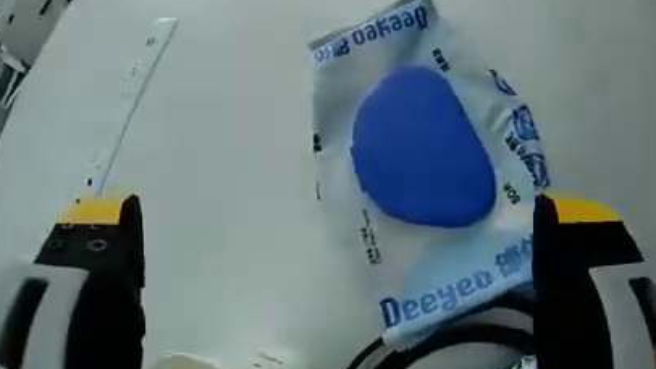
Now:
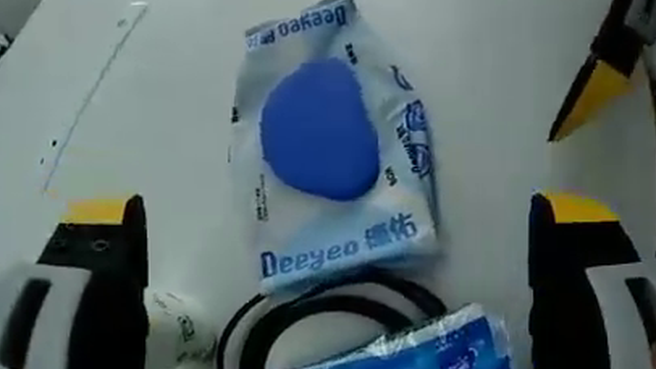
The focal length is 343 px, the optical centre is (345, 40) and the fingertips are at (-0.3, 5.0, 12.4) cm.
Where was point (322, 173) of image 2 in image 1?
[435, 200]
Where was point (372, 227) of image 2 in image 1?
[503, 252]
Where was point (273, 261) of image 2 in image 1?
[395, 307]
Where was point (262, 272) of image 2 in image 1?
[384, 322]
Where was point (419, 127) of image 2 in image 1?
[530, 135]
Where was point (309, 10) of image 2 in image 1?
[384, 14]
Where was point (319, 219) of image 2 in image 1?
[439, 251]
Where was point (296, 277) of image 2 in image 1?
[425, 322]
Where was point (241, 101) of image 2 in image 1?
[322, 125]
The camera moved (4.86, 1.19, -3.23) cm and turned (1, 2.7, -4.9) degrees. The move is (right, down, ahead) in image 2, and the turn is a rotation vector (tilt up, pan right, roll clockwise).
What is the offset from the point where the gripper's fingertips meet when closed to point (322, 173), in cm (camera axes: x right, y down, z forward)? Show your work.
Same point in image 1: (435, 200)
Lens distortion: too large to triangulate
Depth by eye ≈ 20.3 cm
Right of the camera ≈ -1.5 cm
Down from the camera ≈ 8.3 cm
Offset = (right, down, depth) - fingertips = (-1.5, 8.3, 20.3) - (-0.3, 5.0, 12.4) = (-1.2, 3.3, 7.9) cm
Would closing now pinch that exact spot? no
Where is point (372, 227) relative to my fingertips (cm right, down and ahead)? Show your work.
Same point in image 1: (503, 252)
Lens distortion: too large to triangulate
Depth by eye ≈ 17.0 cm
Right of the camera ≈ 1.5 cm
Down from the camera ≈ 10.4 cm
Offset = (right, down, depth) - fingertips = (1.5, 10.4, 17.0) - (-0.3, 5.0, 12.4) = (1.8, 5.4, 4.6) cm
Would closing now pinch that exact spot? no
